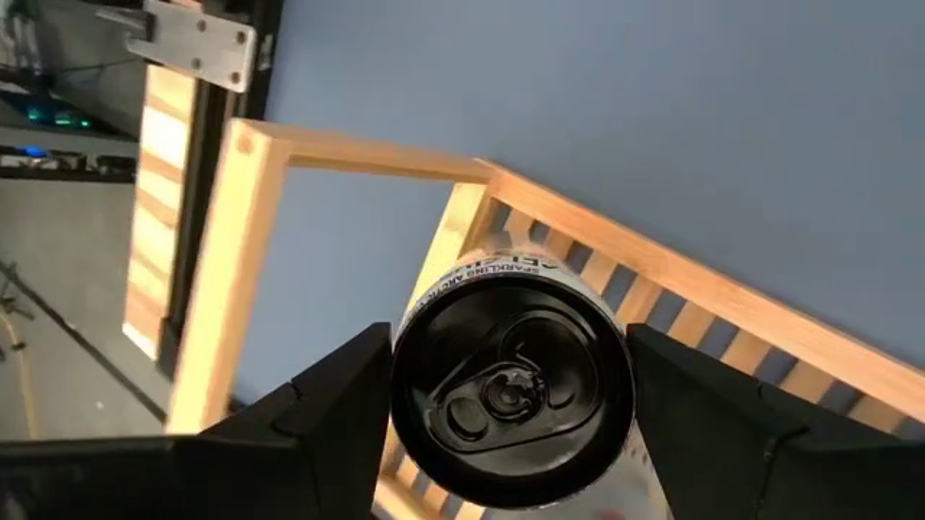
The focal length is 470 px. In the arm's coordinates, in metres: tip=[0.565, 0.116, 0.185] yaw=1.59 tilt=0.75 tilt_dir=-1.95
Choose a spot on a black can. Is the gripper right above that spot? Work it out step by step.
Black can: at (512, 374)
Going straight down, the gripper lands at: (509, 346)
Offset right in the image ≈ 0.008 m
Offset up in the image ≈ -0.003 m
Image right, in the arm's axes = (cos(yaw), sin(yaw)) = (cos(1.59), sin(1.59)) = (-0.019, 1.000)
Image up, in the arm's axes = (-sin(yaw), cos(yaw)) = (-1.000, -0.019)
Move = offset right × image right + offset up × image up = 0.008 × (-0.019, 1.000) + (-0.003) × (-1.000, -0.019) = (0.003, 0.008) m
Goal = tip + move = (0.565, 0.116) + (0.003, 0.008) = (0.568, 0.124) m
Length of the move = √(0.003² + 0.008²) = 0.009 m
Lined up (within 0.02 m)? 0.009 < 0.02, so yes
